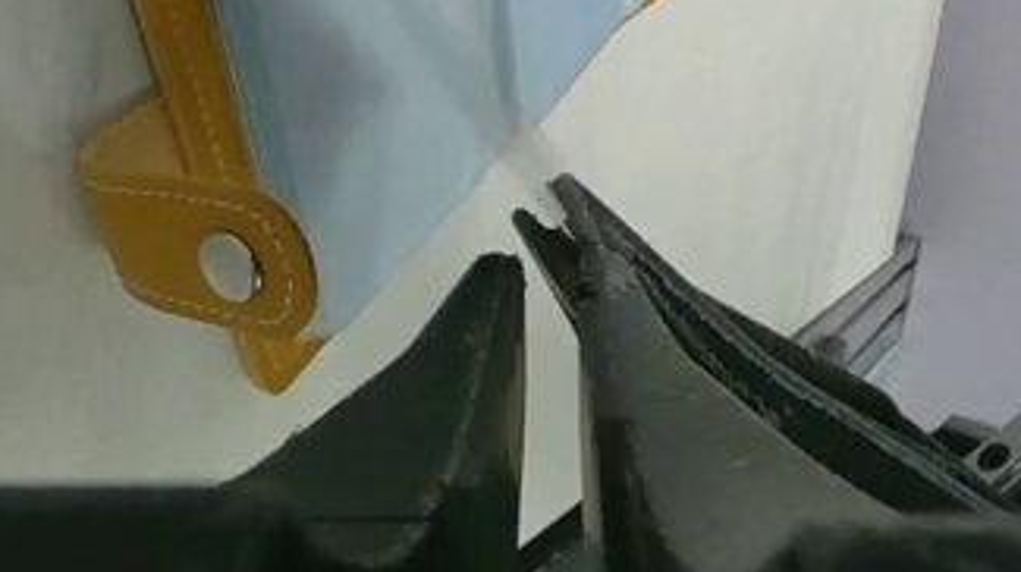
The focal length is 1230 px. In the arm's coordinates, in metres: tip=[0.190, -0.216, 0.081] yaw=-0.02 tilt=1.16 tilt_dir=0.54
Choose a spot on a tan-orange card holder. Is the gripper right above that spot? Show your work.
Tan-orange card holder: at (152, 187)
Spot straight below the gripper: (166, 188)
Error right in the image: about -0.012 m
Error up in the image: about 0.007 m
Image right, in the arm's axes = (cos(yaw), sin(yaw)) = (cos(-0.02), sin(-0.02)) = (1.000, -0.020)
Image up, in the arm's axes = (-sin(yaw), cos(yaw)) = (0.020, 1.000)
Move = error right * image right + error up * image up = -0.012 * (1.000, -0.020) + 0.007 * (0.020, 1.000) = (-0.012, 0.007) m
Target = tip + move = (0.190, -0.216) + (-0.012, 0.007) = (0.178, -0.209) m
Length of the move = sqrt((-0.012)^2 + 0.007^2) = 0.014 m
Lined up (within 0.02 m)? 0.014 < 0.02, so yes
